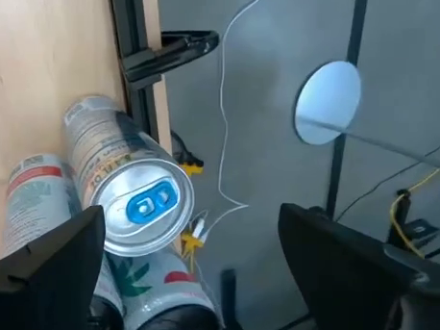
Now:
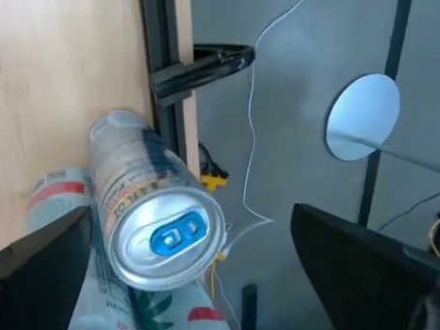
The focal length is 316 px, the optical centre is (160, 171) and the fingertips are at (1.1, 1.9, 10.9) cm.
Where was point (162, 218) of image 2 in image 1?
[136, 188]
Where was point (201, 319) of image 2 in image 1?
[176, 281]
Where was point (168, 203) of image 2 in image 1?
[141, 174]
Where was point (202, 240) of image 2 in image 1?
[173, 208]
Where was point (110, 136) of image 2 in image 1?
[84, 118]
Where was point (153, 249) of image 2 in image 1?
[129, 218]
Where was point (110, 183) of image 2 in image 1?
[87, 159]
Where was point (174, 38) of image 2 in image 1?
[142, 25]
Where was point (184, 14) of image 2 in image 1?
[151, 3]
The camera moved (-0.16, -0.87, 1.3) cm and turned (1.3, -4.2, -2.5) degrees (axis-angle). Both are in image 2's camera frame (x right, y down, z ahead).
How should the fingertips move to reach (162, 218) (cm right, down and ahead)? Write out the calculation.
Same point in image 1: (136, 188)
Lens distortion: small
With the camera's turn undone = (136, 188) rotated by (-1.3, 4.2, 2.5) degrees = (158, 195)
Parallax in y = 195 - 218 = -23 px
Pixels from centre = 195 - 171 = 24 px
Depth = (focal length · move down - pixels from centre · move ahead) / parallax = (316 · (-0.87) - 24 · 1.3) / (-23) = (-274.92 - 31.2) / (-23) = -306.12 / (-23) = 13.3 cm
Right of the camera = (x - centre x) · depth / focal length = (162 - 160) · 13.3 / 316 = 0.1 cm
Down from the camera = (y - centre y) · depth / focal length = (218 - 171) · 13.3 / 316 = 2.0 cm
Offset = (right, down, depth) - fingertips = (0.1, 2.0, 13.3) - (1.1, 1.9, 10.9) = (-1.0, 0.1, 2.4) cm
Between the fingers? no
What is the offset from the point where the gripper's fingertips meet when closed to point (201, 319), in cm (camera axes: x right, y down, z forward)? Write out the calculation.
Same point in image 1: (176, 281)
Lens distortion: small
With the camera's turn undone = (176, 281) rotated by (-1.3, 4.2, 2.5) degrees = (195, 291)
Parallax in y = 291 - 319 = -28 px
Pixels from centre = 291 - 171 = 120 px
Depth = (focal length · move down - pixels from centre · move ahead) / parallax = (316 · (-0.87) - 120 · 1.3) / (-28) = (-274.92 - 156) / (-28) = -430.92 / (-28) = 15.4 cm
Right of the camera = (x - centre x) · depth / focal length = (201 - 160) · 15.4 / 316 = 2.0 cm
Down from the camera = (y - centre y) · depth / focal length = (319 - 171) · 15.4 / 316 = 7.2 cm
Offset = (right, down, depth) - fingertips = (2.0, 7.2, 15.4) - (1.1, 1.9, 10.9) = (0.9, 5.3, 4.5) cm
Between the fingers? no
